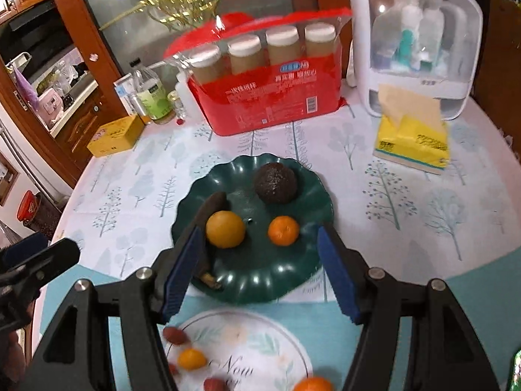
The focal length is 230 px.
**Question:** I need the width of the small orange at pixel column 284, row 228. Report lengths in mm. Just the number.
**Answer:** 40

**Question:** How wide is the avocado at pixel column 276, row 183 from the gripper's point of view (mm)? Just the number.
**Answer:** 62

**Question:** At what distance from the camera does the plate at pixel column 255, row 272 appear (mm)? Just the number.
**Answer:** 279

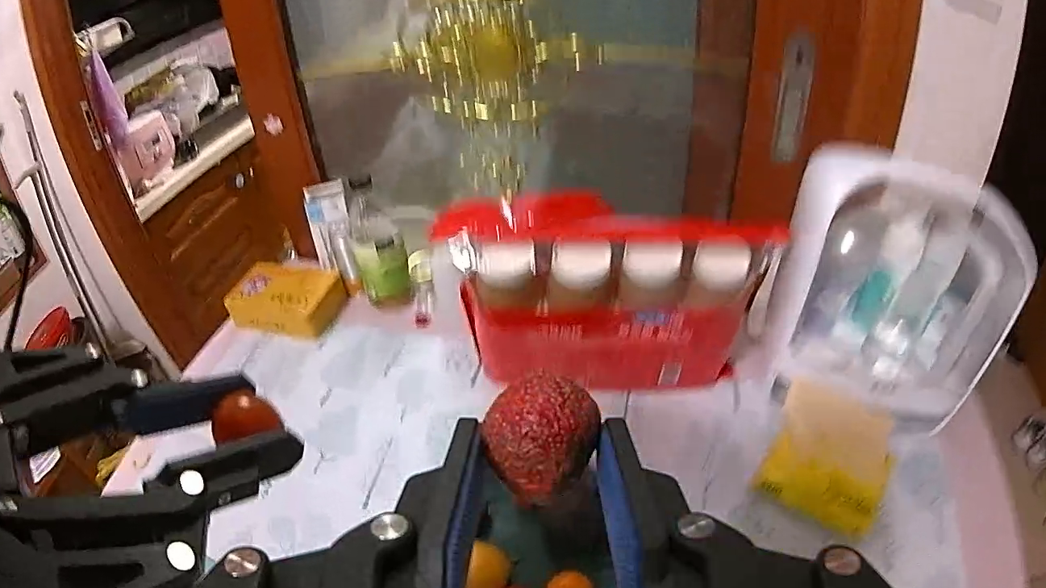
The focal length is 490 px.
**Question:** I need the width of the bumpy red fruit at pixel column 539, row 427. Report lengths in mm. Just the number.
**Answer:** 26

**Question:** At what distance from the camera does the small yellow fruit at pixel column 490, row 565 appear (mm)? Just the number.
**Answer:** 364

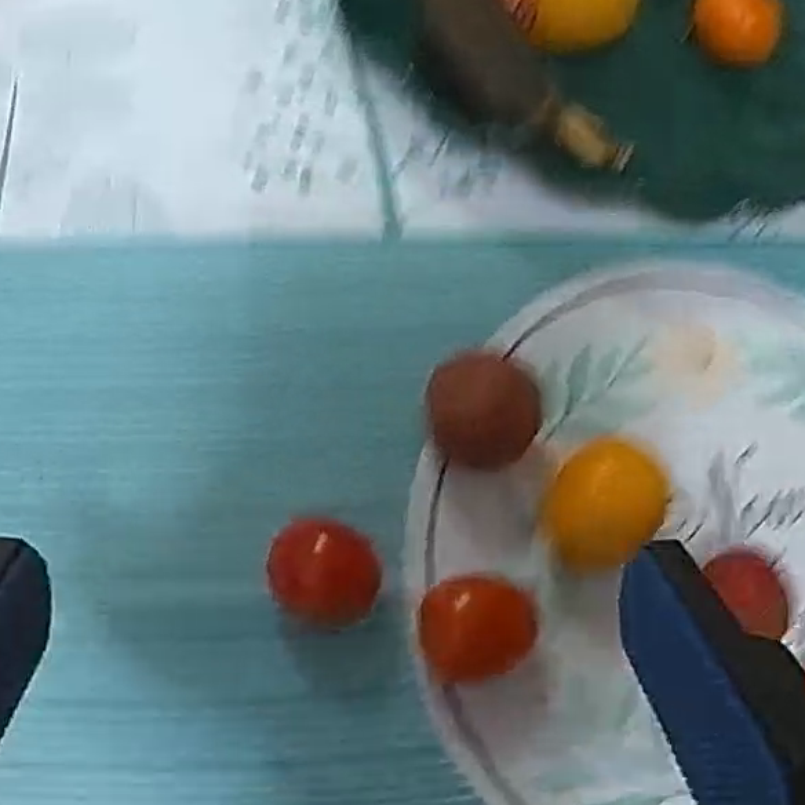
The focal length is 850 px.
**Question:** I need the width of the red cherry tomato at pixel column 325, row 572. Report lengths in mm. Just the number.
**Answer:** 28

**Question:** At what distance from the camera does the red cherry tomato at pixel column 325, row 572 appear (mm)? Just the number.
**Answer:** 191

